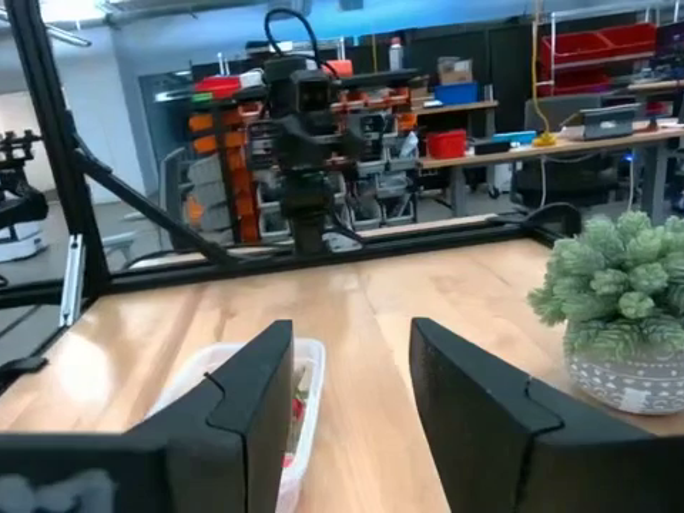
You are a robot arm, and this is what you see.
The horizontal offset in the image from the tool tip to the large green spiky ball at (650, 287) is 21.3cm to the right.
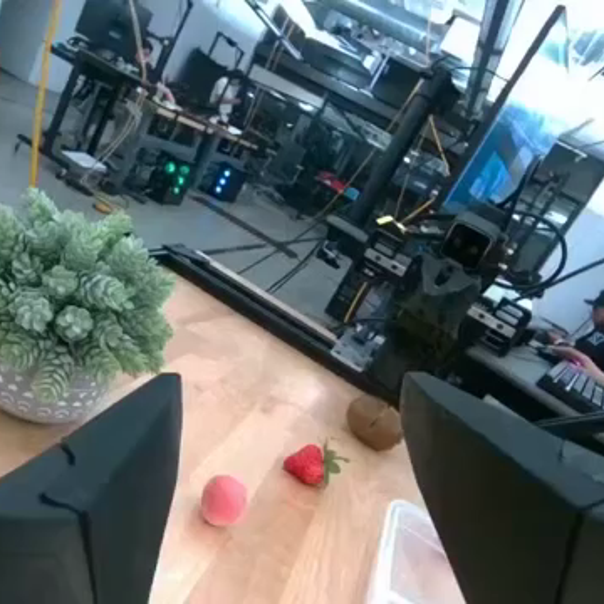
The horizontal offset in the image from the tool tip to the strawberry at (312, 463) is 4.4cm to the right.
